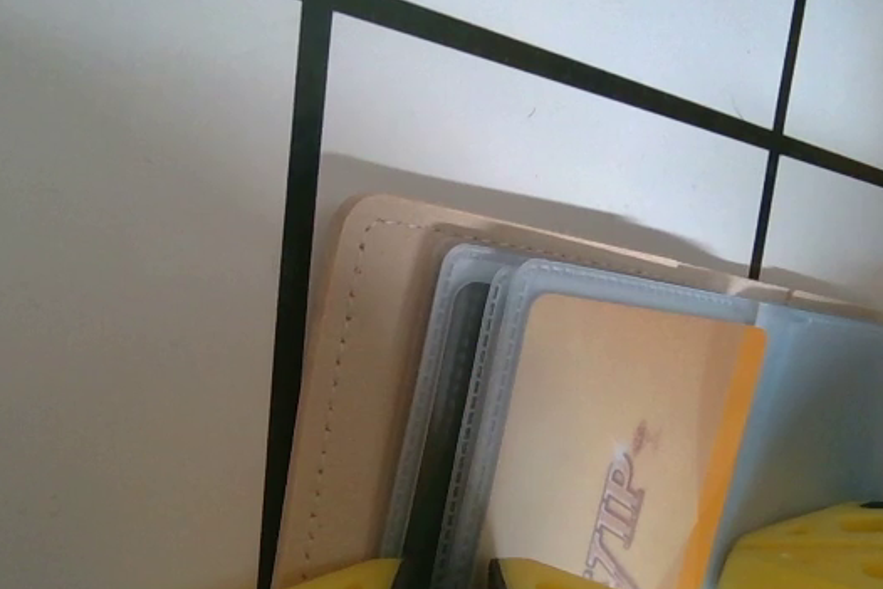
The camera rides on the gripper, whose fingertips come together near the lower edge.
Q1. Should the TCP slide left or right to align with the tan cover at pixel [344, 376]?
A1. Left

Q2. How far does the hand have to reach forward to get level with the orange credit card at pixel [618, 443]? (Unit: cm)
A2. 2.1 cm

Q3. teleop check: sideways distance from claw to the orange credit card at pixel [618, 443]? (Unit: cm)
A3. 2.8 cm to the right

Q4. In the wrist image, what vertical offset does the orange credit card at pixel [618, 443] have from the end effector's pointing axis? (Unit: cm)
A4. 1.0 cm up

Q5. Measured only along the gripper's pointing direction, how far away from the fingertips is the tan cover at pixel [344, 376]? (Unit: cm)
A5. 0.8 cm

